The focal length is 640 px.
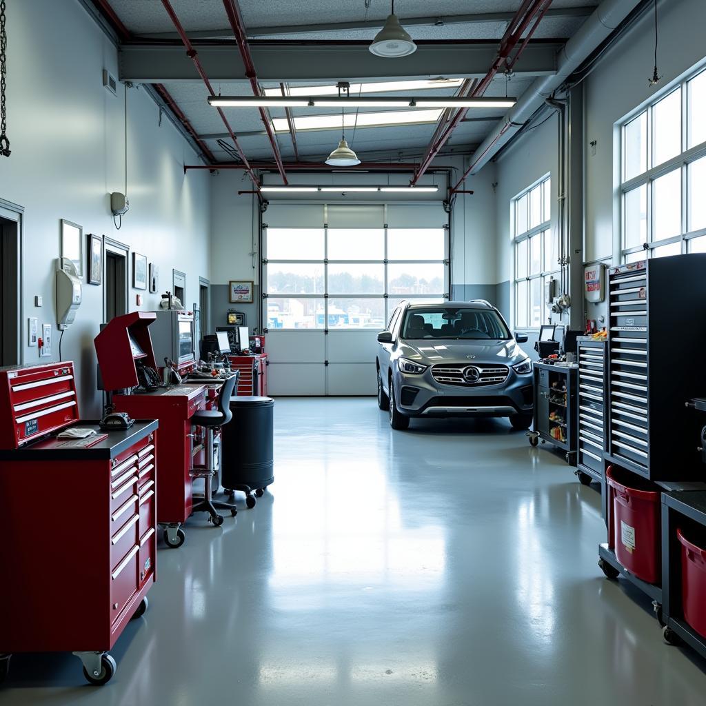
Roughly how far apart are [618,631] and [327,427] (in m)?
5.98

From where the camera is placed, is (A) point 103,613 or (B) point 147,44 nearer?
(A) point 103,613

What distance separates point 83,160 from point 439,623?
5.12 m

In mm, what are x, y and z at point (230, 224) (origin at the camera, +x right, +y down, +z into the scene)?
(-2424, -2547, 12641)

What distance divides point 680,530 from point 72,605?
94.1 inches

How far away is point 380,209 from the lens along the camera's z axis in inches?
503

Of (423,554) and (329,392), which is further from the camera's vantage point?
(329,392)

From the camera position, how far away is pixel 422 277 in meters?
12.8

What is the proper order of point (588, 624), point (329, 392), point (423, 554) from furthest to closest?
point (329, 392)
point (423, 554)
point (588, 624)

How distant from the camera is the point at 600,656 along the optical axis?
2488mm

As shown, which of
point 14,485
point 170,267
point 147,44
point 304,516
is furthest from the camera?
point 170,267

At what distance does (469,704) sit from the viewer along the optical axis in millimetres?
2168

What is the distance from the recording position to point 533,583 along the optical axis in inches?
127

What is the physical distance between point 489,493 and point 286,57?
5.19 metres

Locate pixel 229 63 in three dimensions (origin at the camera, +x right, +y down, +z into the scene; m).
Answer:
(-1.35, -3.19, 7.02)

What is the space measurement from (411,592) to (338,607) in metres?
0.39

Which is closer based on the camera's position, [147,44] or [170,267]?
[147,44]

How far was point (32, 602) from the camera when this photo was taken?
91.6 inches

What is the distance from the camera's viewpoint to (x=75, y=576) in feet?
7.64

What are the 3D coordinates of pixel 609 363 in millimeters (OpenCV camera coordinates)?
(1393, 58, 3471)

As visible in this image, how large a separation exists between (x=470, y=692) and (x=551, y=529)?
2.04 metres

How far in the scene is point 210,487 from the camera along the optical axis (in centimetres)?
455

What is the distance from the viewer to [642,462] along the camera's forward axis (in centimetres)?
305
